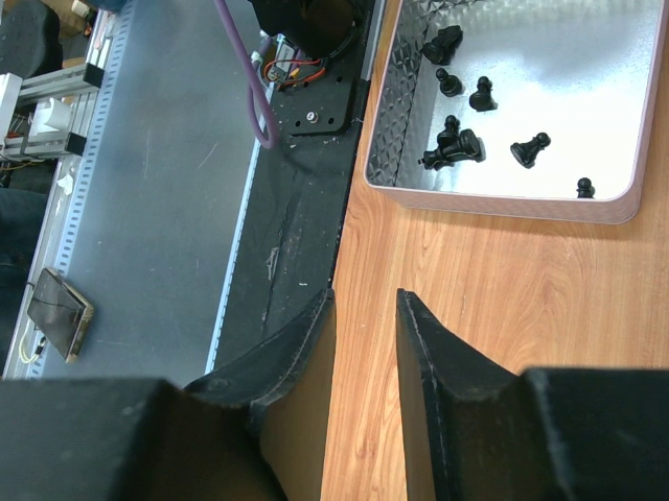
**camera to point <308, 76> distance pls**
43.3 cm

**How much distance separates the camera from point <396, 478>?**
31.7 cm

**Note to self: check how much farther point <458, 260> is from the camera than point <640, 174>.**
8.5 cm

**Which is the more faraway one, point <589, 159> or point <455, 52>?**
point <455, 52>

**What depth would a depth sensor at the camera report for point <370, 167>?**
32.4 cm

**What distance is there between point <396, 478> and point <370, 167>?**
22.4 cm

